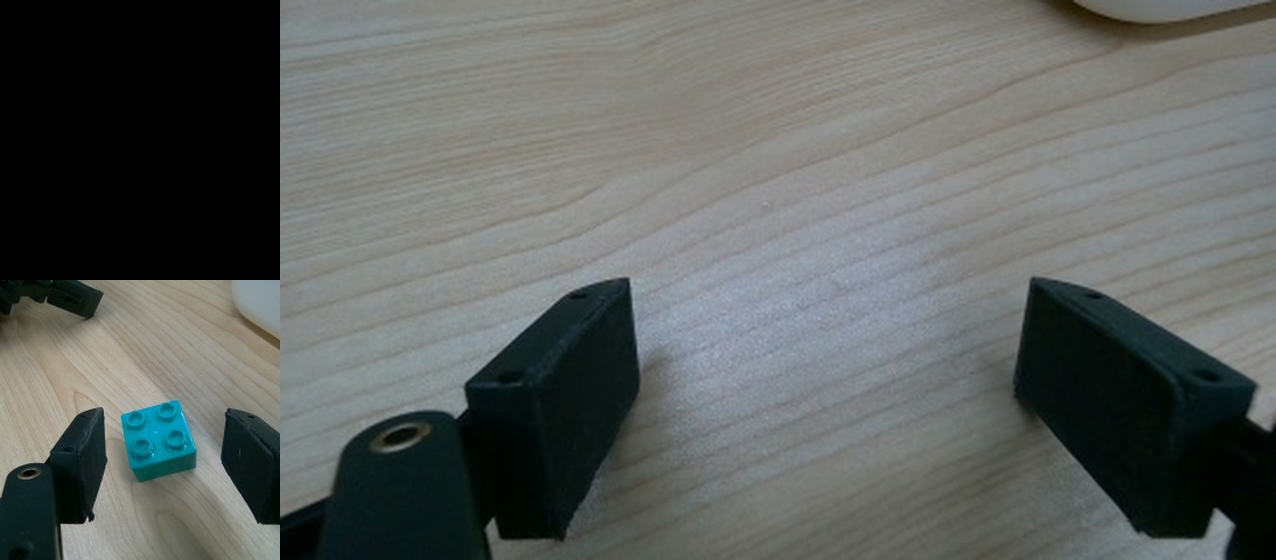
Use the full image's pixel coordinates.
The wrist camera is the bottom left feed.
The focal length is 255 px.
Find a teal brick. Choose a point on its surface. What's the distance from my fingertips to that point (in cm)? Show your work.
Where the fingertips would meet: at (164, 434), depth ≈ 11.2 cm
Teal brick: at (160, 439), depth ≈ 12.2 cm
Forward = object depth - fingertip depth = 12.2 - 11.2 = 1.0 cm
Right of the fingertips ≈ -0.1 cm
Down from the fingertips ≈ 0.3 cm
Total distance = sqrt(forward^2 + right^2 + down^2) = sqrt(1.0^2 + (-0.1)^2 + 0.3^2) = 1.0 cm
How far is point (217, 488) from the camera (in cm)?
12.3
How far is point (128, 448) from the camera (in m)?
0.12
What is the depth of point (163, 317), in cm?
20.2
